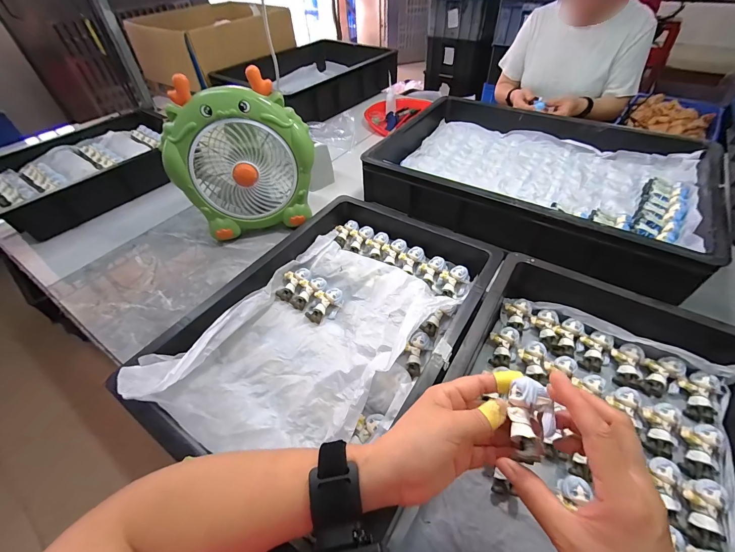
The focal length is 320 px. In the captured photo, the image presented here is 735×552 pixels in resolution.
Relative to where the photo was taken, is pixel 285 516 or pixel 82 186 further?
pixel 82 186

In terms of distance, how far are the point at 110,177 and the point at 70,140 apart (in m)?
0.550

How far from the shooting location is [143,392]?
32.7 cm

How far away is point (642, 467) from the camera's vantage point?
19.8 cm

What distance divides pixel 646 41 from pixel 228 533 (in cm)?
135.7

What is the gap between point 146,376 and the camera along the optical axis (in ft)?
1.148

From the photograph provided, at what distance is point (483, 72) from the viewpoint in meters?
2.018

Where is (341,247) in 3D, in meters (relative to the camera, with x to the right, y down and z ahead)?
(-0.046, -0.050, 0.558)

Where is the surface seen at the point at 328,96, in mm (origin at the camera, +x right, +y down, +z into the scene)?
(-123, -572, 1005)

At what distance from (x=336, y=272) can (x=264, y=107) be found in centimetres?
29.3

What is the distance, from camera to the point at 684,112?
1.624 m

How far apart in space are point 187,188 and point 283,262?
0.235 meters

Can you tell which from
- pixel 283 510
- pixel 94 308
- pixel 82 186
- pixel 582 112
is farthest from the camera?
pixel 582 112

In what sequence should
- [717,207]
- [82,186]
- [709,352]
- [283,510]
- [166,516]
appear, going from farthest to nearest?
[82,186] → [717,207] → [709,352] → [283,510] → [166,516]

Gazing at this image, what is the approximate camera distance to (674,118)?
5.263ft

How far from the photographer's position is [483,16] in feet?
5.985

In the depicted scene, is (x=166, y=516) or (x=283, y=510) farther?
(x=283, y=510)

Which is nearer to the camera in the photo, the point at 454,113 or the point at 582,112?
the point at 454,113

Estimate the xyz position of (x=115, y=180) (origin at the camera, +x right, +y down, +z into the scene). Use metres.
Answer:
(-0.663, -0.252, 0.831)

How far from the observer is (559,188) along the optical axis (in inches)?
24.42

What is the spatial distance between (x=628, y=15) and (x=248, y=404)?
1.303 metres

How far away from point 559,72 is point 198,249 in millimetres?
1173

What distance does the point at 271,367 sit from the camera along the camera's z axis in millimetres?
410
